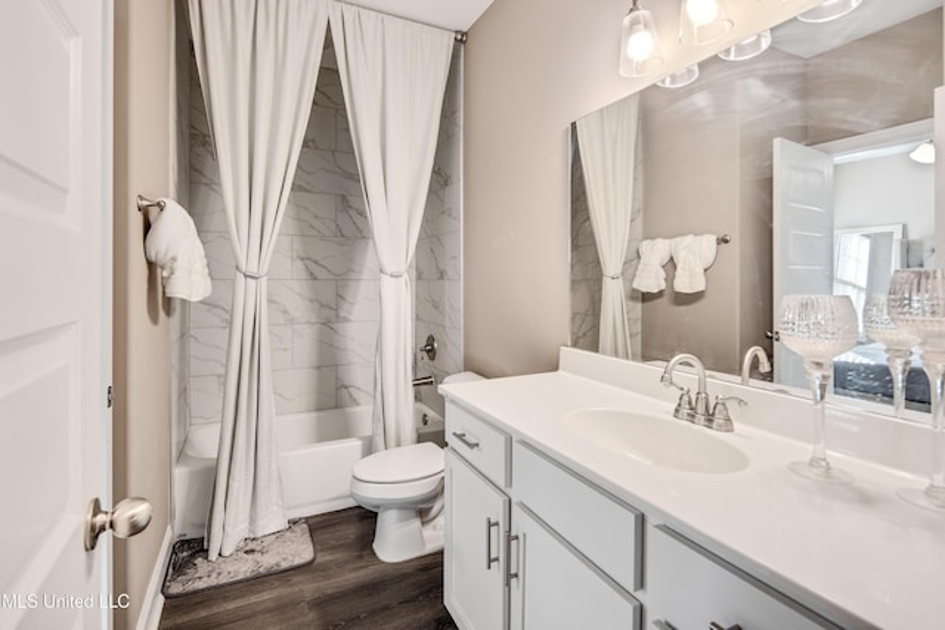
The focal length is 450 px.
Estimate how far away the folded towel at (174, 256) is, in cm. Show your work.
Edges: (165, 198), (187, 301)
Real size ~ 36.1 cm
Size in the image = sqrt((187 - 165)**2 + (301 - 198)**2) = 105 px
Depth = focal length * real size / size in the image = 450 * 36.1 / 105 = 154.7 cm
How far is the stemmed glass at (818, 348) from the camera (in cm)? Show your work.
Edges: (816, 294), (816, 478)
Real size ~ 35.9 cm
Size in the image = 478 - 294 = 184 px
Depth = focal length * real size / size in the image = 450 * 35.9 / 184 = 87.8 cm
